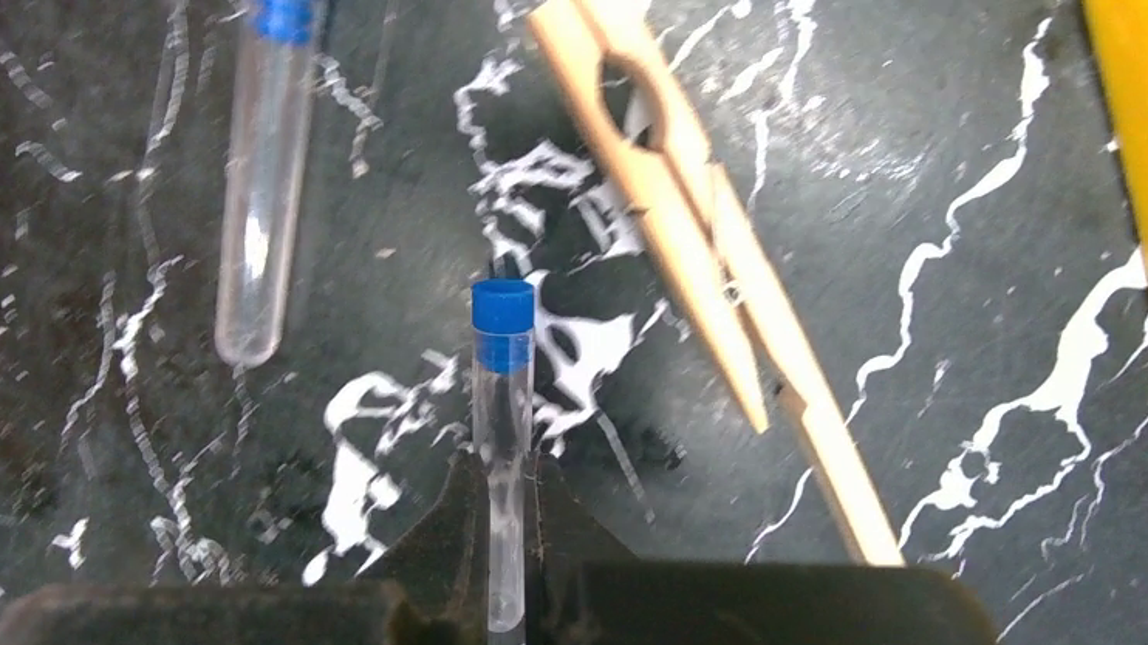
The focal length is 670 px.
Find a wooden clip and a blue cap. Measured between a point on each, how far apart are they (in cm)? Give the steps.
Wooden clip: pixel (676, 186), depth ≈ 12.0 cm
Blue cap: pixel (503, 294), depth ≈ 12.9 cm
Difference across the image ≈ 3.6 cm
Depth difference = 12.9 − 12.0 = 0.9 cm
Distance = √(difference across the image² + depth difference²) = √(3.6² + 0.9²) = 3.7 cm
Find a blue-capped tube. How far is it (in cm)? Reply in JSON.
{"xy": [276, 47], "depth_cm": 12.6}
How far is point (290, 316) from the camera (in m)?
0.151
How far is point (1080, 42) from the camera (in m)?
0.116
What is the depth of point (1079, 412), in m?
0.140
